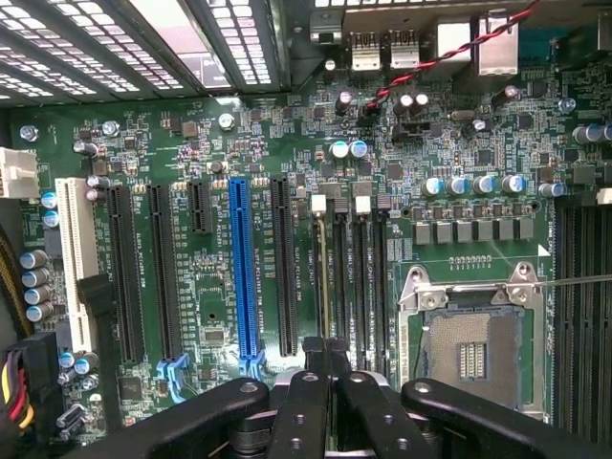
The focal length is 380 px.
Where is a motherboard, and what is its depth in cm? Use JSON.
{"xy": [253, 224], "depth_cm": 19.3}
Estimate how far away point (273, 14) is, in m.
0.11
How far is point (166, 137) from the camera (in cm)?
19.0
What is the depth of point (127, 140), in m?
0.19
